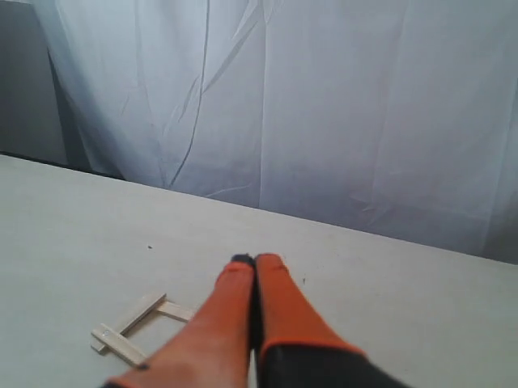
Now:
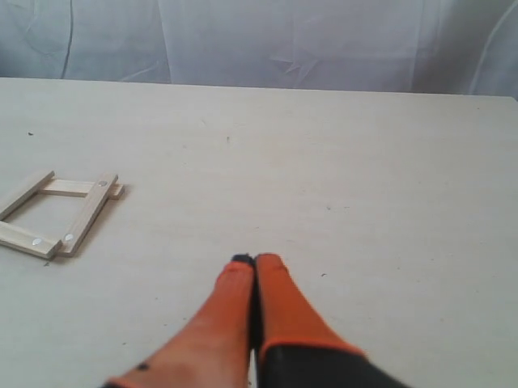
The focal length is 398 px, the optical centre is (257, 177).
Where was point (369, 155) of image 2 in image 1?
[431, 326]
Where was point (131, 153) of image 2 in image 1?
hidden
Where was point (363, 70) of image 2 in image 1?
[436, 221]
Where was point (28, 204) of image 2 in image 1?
[144, 322]
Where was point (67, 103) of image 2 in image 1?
[179, 220]
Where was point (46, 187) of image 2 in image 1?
[159, 308]
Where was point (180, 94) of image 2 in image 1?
[269, 224]
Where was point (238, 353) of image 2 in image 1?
on the gripper
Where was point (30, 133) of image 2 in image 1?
[149, 247]
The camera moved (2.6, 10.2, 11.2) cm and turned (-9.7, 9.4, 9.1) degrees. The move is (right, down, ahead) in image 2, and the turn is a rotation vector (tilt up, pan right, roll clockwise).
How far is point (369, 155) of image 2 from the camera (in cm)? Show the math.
Match in image 1: (431, 326)
Lens distortion: small
Corrected for the turn = (431, 326) rotated by (9.7, -9.4, -9.1) degrees = (367, 226)
Shift in y = 226 - 155 = 71 px
Pixels from centre = 226 - 177 = 49 px
Depth = (focal length × move down - pixels from centre × move ahead) / shift = (398 × 10.2 - 49 × 11.2) / 71 = (4059.6 - 548.8) / 71 = 3510.8 / 71 = 49.4 cm
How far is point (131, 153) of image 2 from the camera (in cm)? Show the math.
Match in image 1: hidden, so can't triangulate
Depth by eye ≈ 50.5 cm
